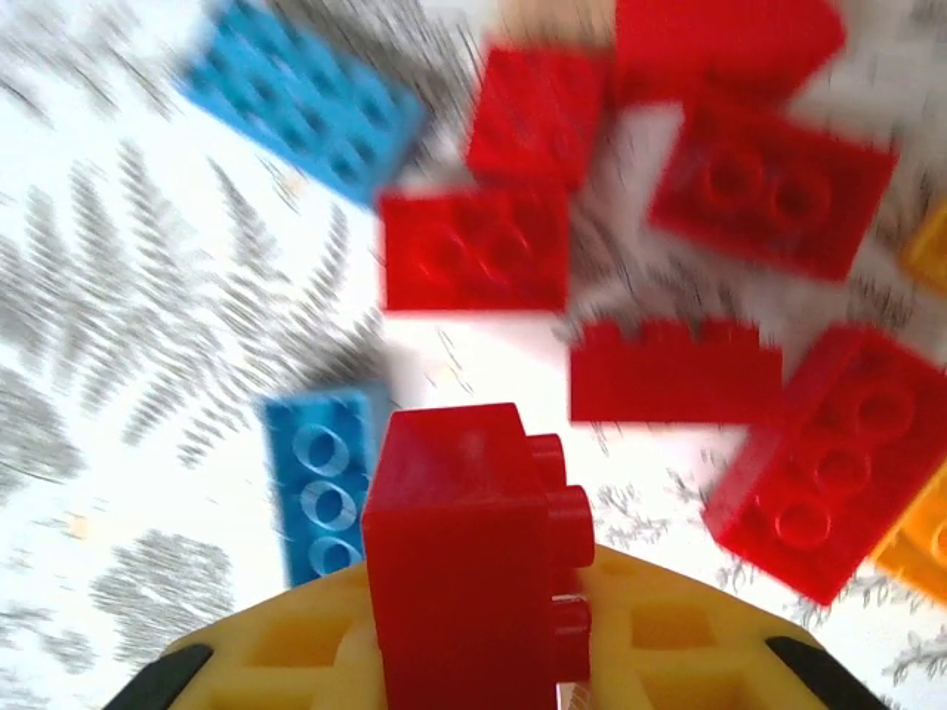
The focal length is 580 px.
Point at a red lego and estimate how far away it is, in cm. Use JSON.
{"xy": [475, 525], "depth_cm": 5.7}
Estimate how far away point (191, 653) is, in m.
0.062
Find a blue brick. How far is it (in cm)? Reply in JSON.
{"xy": [301, 96], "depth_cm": 15.1}
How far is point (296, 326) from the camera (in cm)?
18.0
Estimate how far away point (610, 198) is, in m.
0.161
